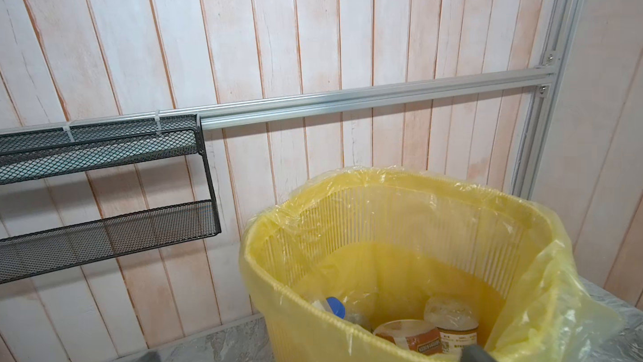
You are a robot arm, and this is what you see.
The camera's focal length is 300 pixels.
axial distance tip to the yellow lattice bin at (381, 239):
28.3 cm
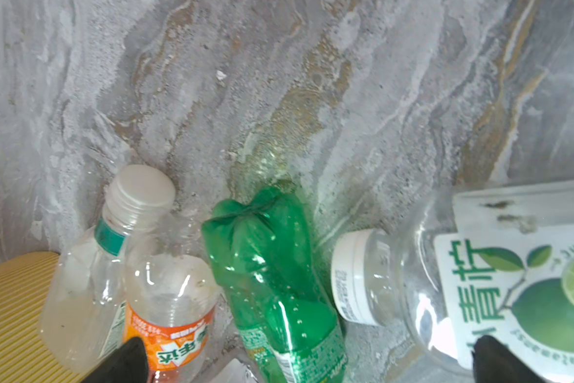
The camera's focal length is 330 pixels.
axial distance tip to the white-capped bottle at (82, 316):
10.4 cm
